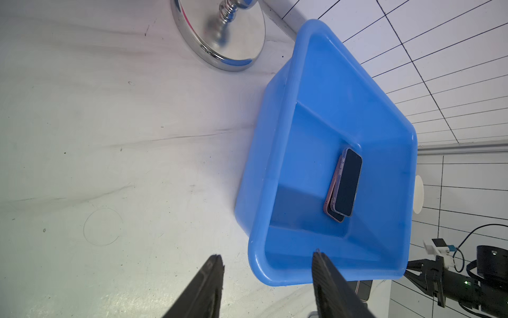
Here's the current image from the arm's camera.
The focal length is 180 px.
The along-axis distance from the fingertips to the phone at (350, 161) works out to 13.0 in.
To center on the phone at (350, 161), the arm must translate right.
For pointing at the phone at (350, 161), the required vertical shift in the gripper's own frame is down.
